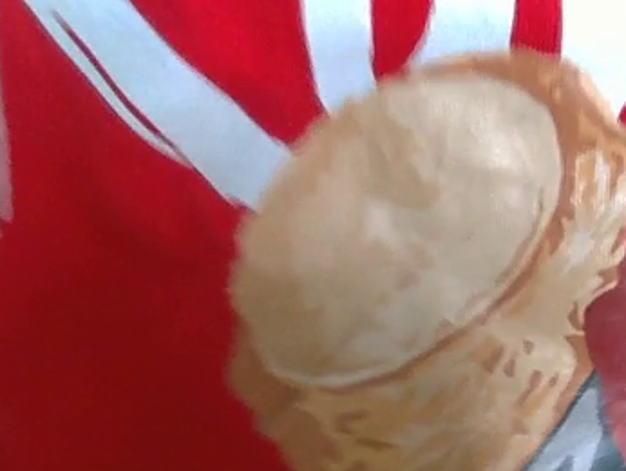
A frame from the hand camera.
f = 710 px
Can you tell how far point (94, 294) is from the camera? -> 9.0 centimeters
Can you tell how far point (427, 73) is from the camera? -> 9.5 centimeters
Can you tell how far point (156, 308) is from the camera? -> 9.3 centimeters
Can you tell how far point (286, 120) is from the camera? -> 9.2 centimeters
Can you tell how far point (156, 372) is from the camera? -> 9.5 centimeters
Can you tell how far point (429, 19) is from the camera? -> 9.4 centimeters
